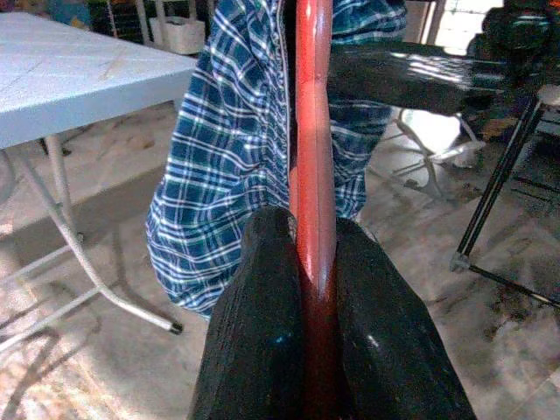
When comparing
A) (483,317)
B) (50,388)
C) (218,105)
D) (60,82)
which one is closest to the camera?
(218,105)

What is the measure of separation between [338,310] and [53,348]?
1.126 meters

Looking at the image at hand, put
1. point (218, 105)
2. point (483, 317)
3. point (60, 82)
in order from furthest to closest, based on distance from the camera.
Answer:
point (483, 317) → point (60, 82) → point (218, 105)

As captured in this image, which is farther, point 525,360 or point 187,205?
point 525,360

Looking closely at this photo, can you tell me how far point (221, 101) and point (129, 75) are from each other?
0.372 meters

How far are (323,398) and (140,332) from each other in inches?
41.07

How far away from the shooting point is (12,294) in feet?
3.477

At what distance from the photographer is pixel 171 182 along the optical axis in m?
0.246

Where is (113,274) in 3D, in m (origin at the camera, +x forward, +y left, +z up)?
(1.130, 0.544, -0.209)

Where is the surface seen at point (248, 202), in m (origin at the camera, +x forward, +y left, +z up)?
(0.238, 0.023, 0.005)

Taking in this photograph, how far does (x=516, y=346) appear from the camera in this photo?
1017 mm

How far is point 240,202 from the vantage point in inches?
9.47

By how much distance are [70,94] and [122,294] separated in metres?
0.774

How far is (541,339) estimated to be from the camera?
1039 mm

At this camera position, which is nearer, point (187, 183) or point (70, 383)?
point (187, 183)

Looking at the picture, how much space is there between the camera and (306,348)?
6.5cm

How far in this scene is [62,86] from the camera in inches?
18.75

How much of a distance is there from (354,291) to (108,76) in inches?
22.43

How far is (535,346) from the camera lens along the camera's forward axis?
3.352 ft

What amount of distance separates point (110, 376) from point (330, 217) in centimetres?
100.9

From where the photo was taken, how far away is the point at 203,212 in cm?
24.9

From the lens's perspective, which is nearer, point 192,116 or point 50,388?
point 192,116

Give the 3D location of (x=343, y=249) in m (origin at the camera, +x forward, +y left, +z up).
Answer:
(0.073, -0.013, -0.008)
